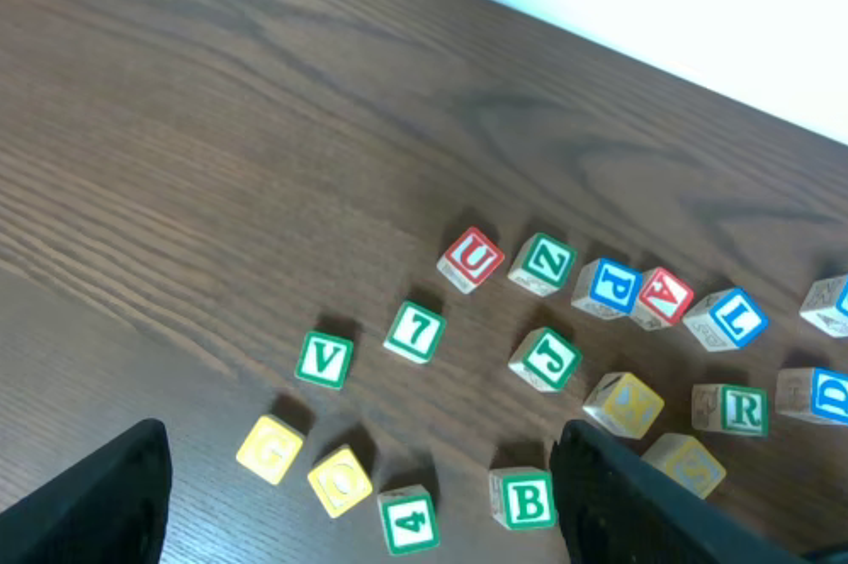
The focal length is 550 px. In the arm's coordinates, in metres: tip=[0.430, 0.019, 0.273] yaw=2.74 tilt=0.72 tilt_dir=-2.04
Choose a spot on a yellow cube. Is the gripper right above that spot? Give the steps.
Yellow cube: at (269, 451)
Where the gripper would land: (329, 420)
Gap right in the image ≈ -0.036 m
Gap up in the image ≈ -0.017 m
Image right, in the arm's axes = (cos(yaw), sin(yaw)) = (cos(2.74), sin(2.74)) = (-0.920, 0.391)
Image up, in the arm's axes = (-sin(yaw), cos(yaw)) = (-0.391, -0.920)
Move = gap right × image right + gap up × image up = -0.036 × (-0.920, 0.391) + (-0.017) × (-0.391, -0.920) = (0.040, 0.002) m
Goal = tip + move = (0.430, 0.019) + (0.040, 0.002) = (0.470, 0.021) m
Distance to move = √(0.040² + 0.002²) = 0.040 m
Lined up (within 0.02 m)? 0.040 ≥ 0.02, so no
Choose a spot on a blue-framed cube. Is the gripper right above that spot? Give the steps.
Blue-framed cube: at (847, 306)
Where the gripper would land: (329, 420)
Gap right in the image ≈ 0.341 m
Gap up in the image ≈ 0.075 m
Image right, in the arm's axes = (cos(yaw), sin(yaw)) = (cos(2.74), sin(2.74)) = (-0.920, 0.391)
Image up, in the arm's axes = (-sin(yaw), cos(yaw)) = (-0.391, -0.920)
Move = gap right × image right + gap up × image up = 0.341 × (-0.920, 0.391) + 0.075 × (-0.391, -0.920) = (-0.343, 0.064) m
Goal = tip + move = (0.430, 0.019) + (-0.343, 0.064) = (0.087, 0.083) m
Distance to move = √((-0.343)² + 0.064²) = 0.349 m
Lined up (within 0.02 m)? 0.349 ≥ 0.02, so no
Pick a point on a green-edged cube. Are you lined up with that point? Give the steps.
Green-edged cube: at (415, 333)
Where the gripper would land: (329, 420)
Gap right in the image ≈ 0.053 m
Gap up in the image ≈ 0.054 m
Image right, in the arm's axes = (cos(yaw), sin(yaw)) = (cos(2.74), sin(2.74)) = (-0.920, 0.391)
Image up, in the arm's axes = (-sin(yaw), cos(yaw)) = (-0.391, -0.920)
Move = gap right × image right + gap up × image up = 0.053 × (-0.920, 0.391) + 0.054 × (-0.391, -0.920) = (-0.070, -0.029) m
Goal = tip + move = (0.430, 0.019) + (-0.070, -0.029) = (0.360, -0.010) m
Distance to move = √((-0.070)² + (-0.029)²) = 0.076 m
Lined up (within 0.02 m)? 0.076 ≥ 0.02, so no
